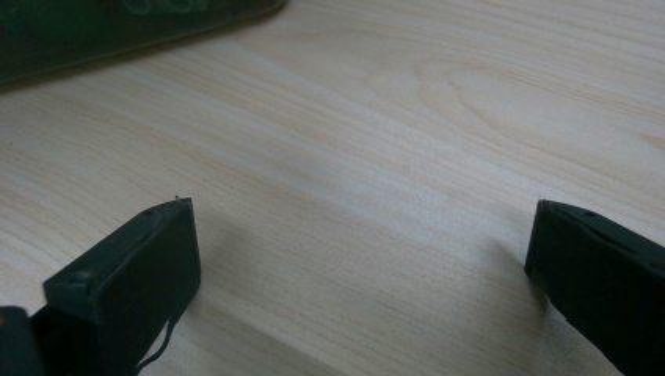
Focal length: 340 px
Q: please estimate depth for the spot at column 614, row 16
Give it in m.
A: 0.147 m
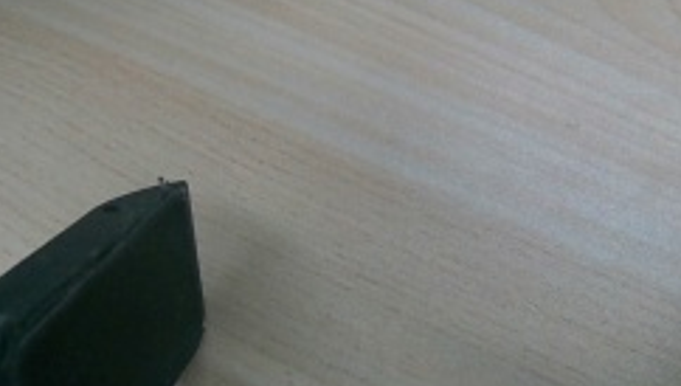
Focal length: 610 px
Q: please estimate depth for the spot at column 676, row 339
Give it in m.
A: 0.089 m
